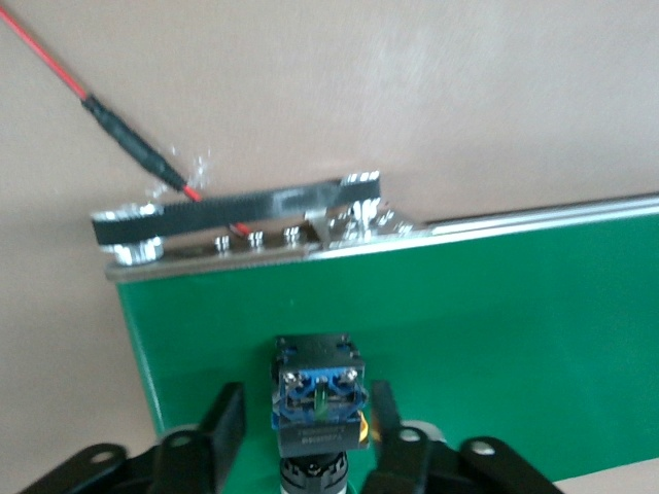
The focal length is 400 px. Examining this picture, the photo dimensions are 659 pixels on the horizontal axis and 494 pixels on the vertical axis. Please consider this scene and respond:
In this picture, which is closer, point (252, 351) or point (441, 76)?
point (252, 351)

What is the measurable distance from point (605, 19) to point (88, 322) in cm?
34.2

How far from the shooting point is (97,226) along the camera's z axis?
0.15m

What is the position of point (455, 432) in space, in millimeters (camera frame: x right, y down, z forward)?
(61, 91, 198)

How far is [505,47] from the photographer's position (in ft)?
0.73

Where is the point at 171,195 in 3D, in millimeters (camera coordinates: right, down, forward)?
(-86, -30, 213)

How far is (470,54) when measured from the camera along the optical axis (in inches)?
8.61

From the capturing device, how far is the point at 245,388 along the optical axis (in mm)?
175

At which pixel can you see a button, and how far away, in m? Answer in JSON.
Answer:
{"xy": [319, 396], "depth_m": 0.141}

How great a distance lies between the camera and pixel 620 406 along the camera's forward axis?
0.697 feet

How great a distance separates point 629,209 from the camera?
0.18 meters

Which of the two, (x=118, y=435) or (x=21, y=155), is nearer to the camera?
(x=21, y=155)

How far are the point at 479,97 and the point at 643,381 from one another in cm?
17.8

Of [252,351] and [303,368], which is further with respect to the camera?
[252,351]

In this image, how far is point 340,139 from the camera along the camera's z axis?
0.22 m

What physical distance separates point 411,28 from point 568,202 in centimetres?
14.8

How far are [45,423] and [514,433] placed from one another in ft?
0.88

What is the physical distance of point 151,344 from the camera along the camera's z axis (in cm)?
16.4
